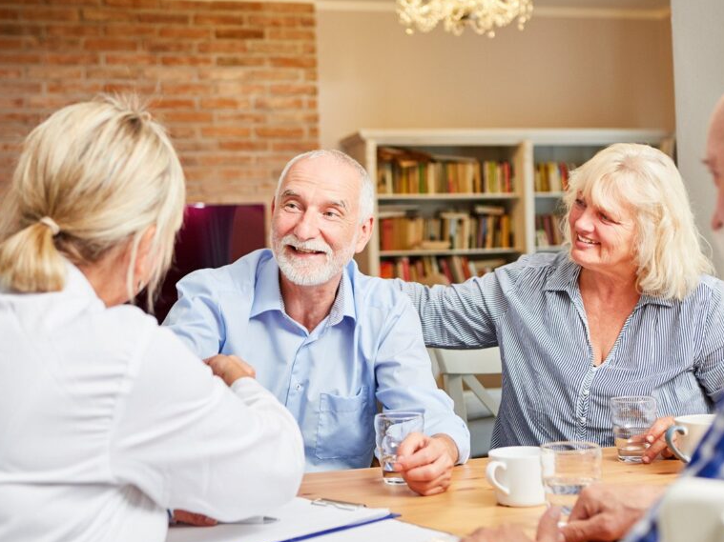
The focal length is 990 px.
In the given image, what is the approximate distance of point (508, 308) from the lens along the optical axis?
2457mm

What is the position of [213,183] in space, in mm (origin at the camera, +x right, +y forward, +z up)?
(-922, 6146, 544)

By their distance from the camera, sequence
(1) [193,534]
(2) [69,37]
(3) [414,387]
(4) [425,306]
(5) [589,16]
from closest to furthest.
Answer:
1. (1) [193,534]
2. (3) [414,387]
3. (4) [425,306]
4. (2) [69,37]
5. (5) [589,16]

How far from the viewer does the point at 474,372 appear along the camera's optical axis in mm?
2923

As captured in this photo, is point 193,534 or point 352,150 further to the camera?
point 352,150

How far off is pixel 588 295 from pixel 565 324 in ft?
0.36

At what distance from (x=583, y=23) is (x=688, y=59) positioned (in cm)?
434

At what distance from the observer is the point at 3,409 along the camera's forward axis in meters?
1.12

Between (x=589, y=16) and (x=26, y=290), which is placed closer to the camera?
(x=26, y=290)

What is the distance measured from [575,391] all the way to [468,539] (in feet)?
3.64

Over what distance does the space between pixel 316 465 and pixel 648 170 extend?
1.05 m

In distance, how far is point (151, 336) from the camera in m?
1.20

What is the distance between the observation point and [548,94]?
7.13m

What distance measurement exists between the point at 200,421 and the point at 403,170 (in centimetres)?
537

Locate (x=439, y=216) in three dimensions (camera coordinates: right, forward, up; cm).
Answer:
(53, 670, 37)

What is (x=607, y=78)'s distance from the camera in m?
7.24

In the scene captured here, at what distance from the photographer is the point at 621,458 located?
1899 mm

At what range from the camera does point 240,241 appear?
6121mm

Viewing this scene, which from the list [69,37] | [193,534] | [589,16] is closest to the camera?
[193,534]

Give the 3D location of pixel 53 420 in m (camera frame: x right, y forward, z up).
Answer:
(-0.35, 1.13, -0.17)

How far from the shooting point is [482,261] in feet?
22.1

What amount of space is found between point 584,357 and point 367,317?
1.72 feet

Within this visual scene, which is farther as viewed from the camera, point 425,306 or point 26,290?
point 425,306
